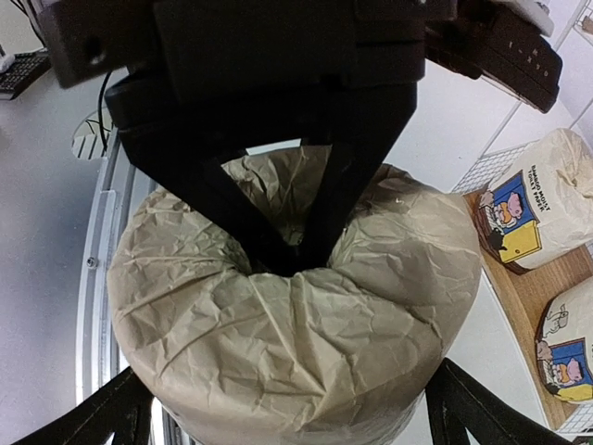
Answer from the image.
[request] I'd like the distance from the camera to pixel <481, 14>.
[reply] 6.9 centimeters.
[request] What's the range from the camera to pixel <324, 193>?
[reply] 8.7 centimeters.
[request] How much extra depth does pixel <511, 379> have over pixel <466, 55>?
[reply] 16.7 centimeters.
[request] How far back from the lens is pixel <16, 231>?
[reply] 28.6 centimeters.
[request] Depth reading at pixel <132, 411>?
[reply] 7.9 centimeters.
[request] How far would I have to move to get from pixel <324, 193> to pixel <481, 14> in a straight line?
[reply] 7.4 centimeters.
